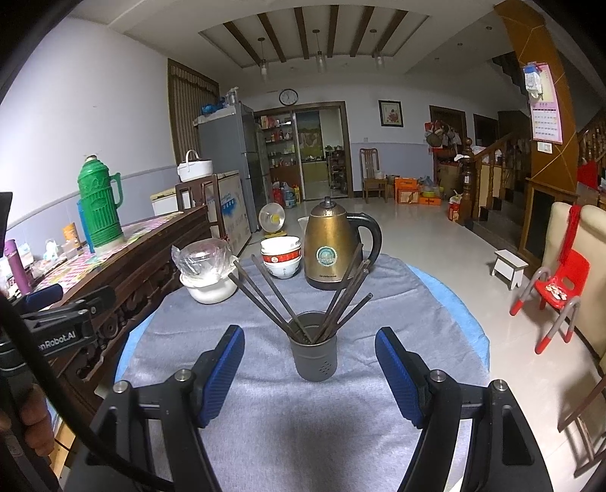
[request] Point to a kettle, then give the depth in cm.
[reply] x=330, y=249, 58 cm
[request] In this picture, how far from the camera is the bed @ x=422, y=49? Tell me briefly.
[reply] I can't see the bed here.
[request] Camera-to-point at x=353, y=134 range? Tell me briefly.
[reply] I'd say 408 cm.
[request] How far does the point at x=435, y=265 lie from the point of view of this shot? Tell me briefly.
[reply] 186 cm, roughly.
